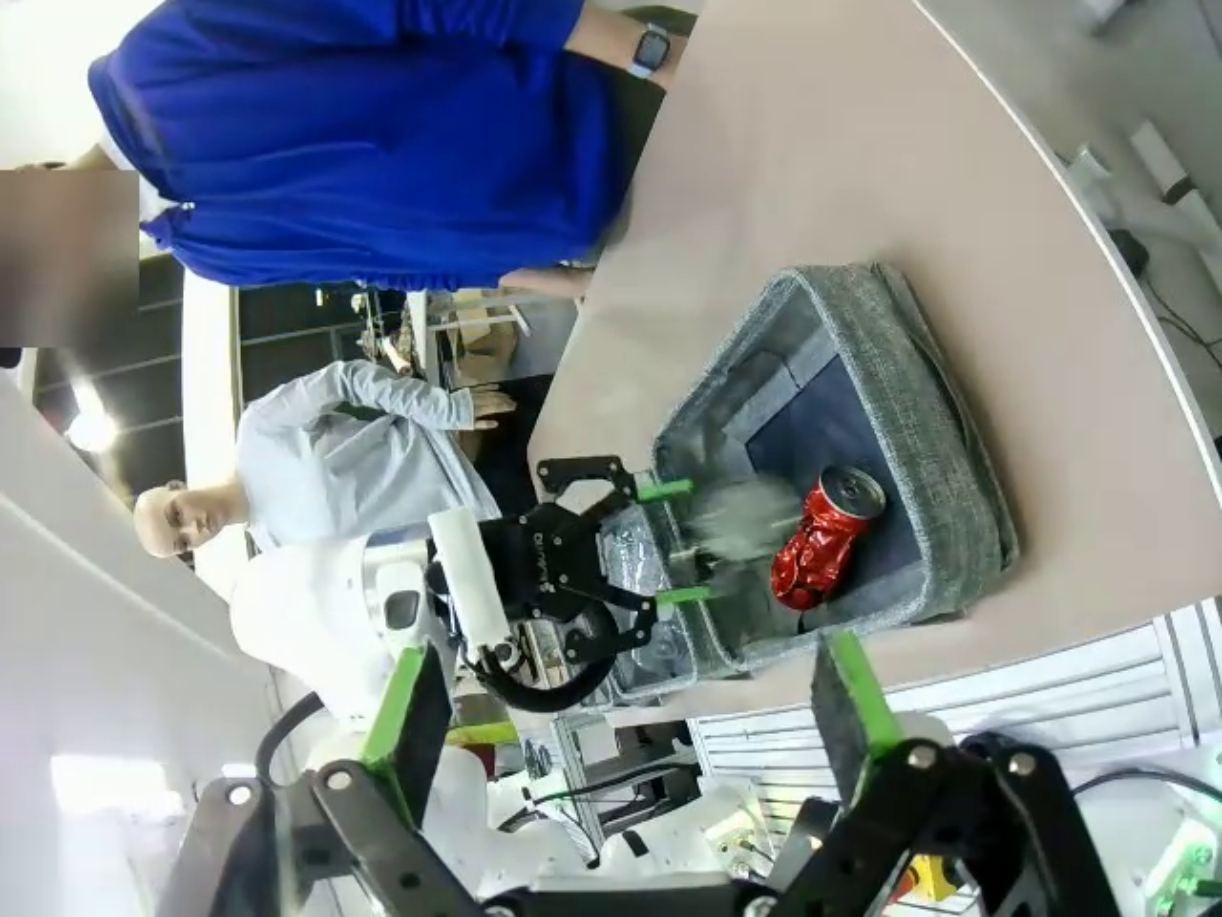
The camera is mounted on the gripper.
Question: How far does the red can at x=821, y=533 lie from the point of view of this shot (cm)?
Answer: Roughly 47.9 centimetres.

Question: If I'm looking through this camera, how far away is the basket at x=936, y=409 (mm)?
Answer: Looks like 365 millimetres.

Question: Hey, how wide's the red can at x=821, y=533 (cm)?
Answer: I'd estimate 4.5 centimetres.

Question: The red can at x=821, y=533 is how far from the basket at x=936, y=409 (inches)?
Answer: approx 5.7 inches

